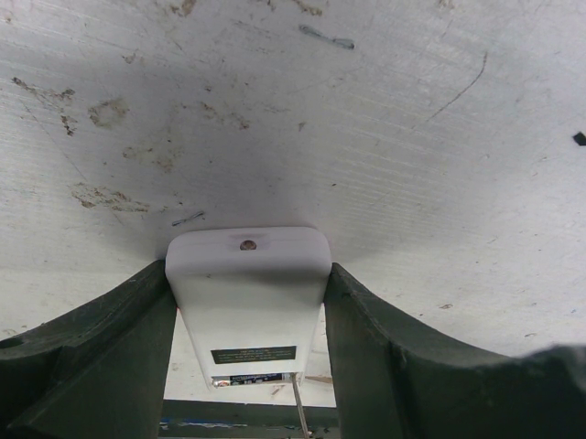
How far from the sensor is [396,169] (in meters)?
0.12

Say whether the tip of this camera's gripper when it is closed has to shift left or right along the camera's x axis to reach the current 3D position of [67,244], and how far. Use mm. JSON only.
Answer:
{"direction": "left", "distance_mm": 61}

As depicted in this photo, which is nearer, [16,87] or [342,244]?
[16,87]

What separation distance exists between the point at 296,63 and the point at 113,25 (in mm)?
38

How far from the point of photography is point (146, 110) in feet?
0.30

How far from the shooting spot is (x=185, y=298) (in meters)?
0.13

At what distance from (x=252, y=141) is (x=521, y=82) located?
6.5cm

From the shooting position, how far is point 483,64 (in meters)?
0.09

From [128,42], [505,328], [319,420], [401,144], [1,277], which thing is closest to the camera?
[128,42]

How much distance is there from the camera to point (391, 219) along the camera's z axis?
0.14m

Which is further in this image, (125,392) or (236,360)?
(236,360)

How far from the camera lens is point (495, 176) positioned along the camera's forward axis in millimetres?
123

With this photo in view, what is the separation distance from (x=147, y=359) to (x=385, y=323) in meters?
0.06

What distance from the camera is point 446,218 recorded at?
0.14 metres

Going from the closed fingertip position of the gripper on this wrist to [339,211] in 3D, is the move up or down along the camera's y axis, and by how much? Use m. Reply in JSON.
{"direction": "up", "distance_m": 0.021}

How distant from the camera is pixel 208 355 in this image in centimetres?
16.9

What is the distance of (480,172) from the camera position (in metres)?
0.12

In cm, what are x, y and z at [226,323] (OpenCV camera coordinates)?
(-2.5, 3.9, 14.8)

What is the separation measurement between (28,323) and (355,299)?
15.9 centimetres

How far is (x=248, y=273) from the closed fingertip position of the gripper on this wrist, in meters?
0.02

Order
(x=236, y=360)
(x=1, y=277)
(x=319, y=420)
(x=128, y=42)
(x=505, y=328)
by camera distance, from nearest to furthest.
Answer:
(x=128, y=42) < (x=1, y=277) < (x=236, y=360) < (x=505, y=328) < (x=319, y=420)

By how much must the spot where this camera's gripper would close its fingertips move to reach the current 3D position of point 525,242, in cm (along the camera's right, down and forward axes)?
(10.4, -1.0, 0.6)

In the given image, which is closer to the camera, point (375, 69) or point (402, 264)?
point (375, 69)

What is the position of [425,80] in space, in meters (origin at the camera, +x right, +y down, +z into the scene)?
(0.030, -0.032, 0.093)

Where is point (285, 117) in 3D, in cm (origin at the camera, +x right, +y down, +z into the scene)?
(-0.2, -2.5, 9.8)

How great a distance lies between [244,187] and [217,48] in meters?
0.04

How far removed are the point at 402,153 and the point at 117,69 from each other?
0.07 meters
